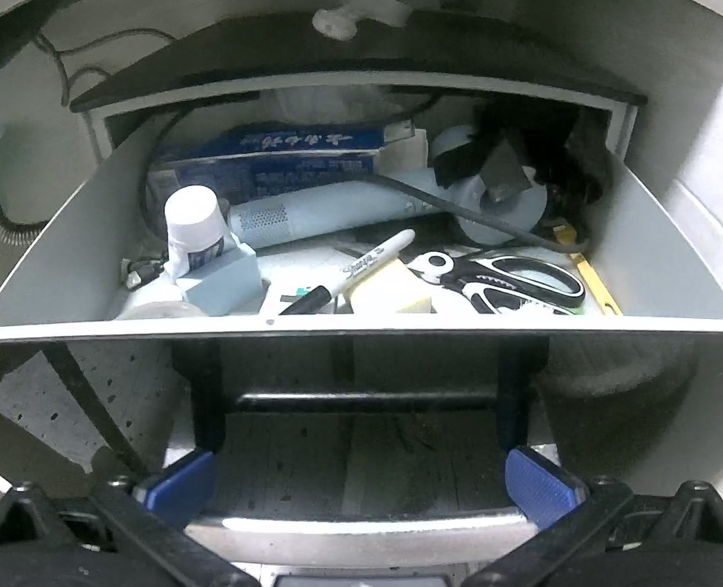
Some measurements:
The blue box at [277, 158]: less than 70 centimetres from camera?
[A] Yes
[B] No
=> [A]
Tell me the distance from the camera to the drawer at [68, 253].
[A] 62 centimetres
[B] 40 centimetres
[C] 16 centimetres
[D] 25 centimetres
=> [D]
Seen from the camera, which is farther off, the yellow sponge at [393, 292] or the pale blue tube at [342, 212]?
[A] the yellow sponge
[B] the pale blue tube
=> [B]
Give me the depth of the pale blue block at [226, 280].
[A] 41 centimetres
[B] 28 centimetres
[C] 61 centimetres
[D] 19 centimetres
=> [B]
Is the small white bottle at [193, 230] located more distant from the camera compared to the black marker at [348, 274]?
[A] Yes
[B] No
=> [B]
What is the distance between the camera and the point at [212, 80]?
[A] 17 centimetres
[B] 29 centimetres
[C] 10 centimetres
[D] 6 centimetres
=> [B]
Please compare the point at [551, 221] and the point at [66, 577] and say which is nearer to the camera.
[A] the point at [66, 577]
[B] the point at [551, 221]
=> [A]
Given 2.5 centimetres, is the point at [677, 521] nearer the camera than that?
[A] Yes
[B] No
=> [B]
